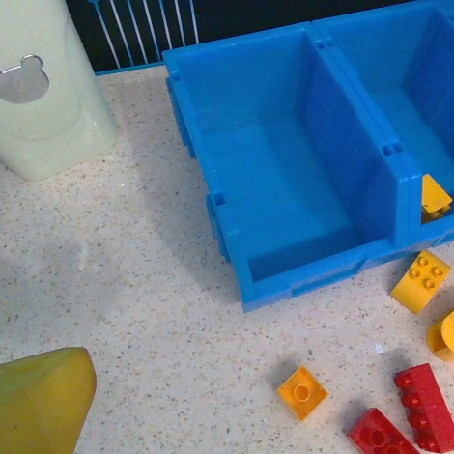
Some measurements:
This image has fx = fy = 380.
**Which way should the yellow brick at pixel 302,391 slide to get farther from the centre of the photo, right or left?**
Right

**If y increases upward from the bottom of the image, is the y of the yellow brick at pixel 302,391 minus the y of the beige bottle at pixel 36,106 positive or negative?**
Negative

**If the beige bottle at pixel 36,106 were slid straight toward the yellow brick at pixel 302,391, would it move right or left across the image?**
Right

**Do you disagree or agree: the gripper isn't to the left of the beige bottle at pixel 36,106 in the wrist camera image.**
Agree

